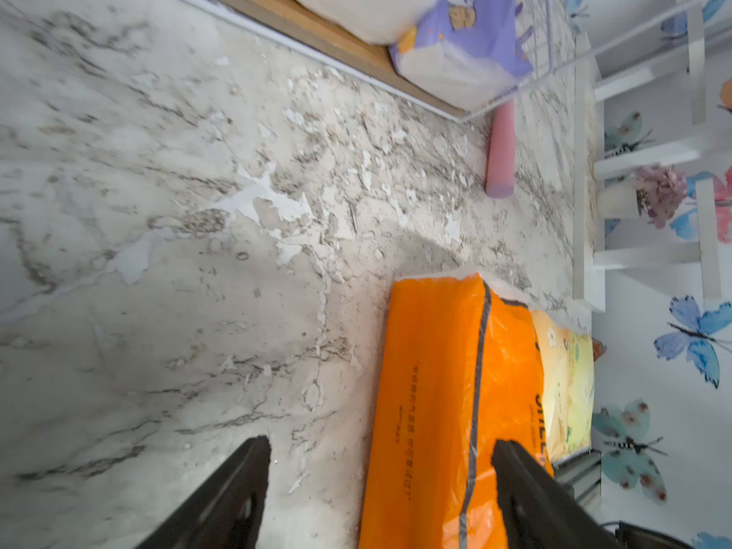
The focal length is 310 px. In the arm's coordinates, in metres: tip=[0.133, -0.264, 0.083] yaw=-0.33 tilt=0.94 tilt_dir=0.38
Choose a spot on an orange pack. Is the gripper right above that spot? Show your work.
Orange pack: at (463, 376)
Going straight down, the gripper lands at: (269, 404)
Offset right in the picture ≈ 0.061 m
Offset up in the picture ≈ 0.013 m
Picture right, in the arm's axes = (cos(yaw), sin(yaw)) = (cos(-0.33), sin(-0.33)) = (0.946, -0.324)
Picture up, in the arm's axes = (-sin(yaw), cos(yaw)) = (0.324, 0.946)
Move = offset right * picture right + offset up * picture up = 0.061 * (0.946, -0.324) + 0.013 * (0.324, 0.946) = (0.062, -0.007) m
Goal = tip + move = (0.133, -0.264) + (0.062, -0.007) = (0.195, -0.271) m
Distance to move = sqrt(0.062^2 + (-0.007)^2) = 0.062 m
Lined up (within 0.02 m)? 0.062 >= 0.02, so no
